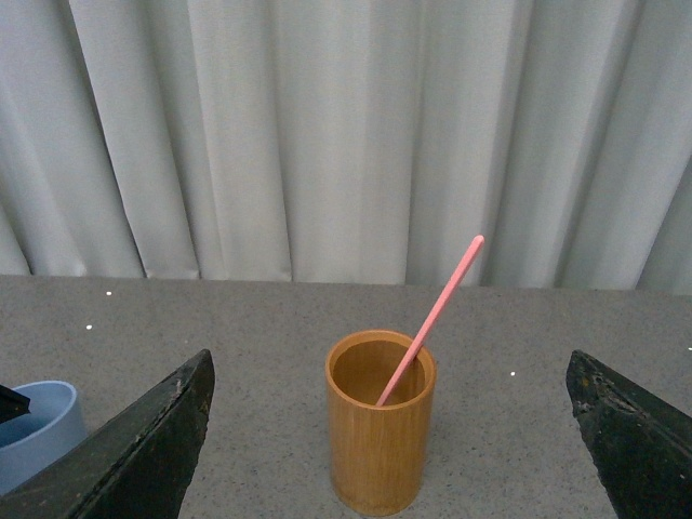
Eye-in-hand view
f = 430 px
**Is the blue cup at (37, 438) less than 50 cm from where the fingers end? Return JSON.**
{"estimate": true}

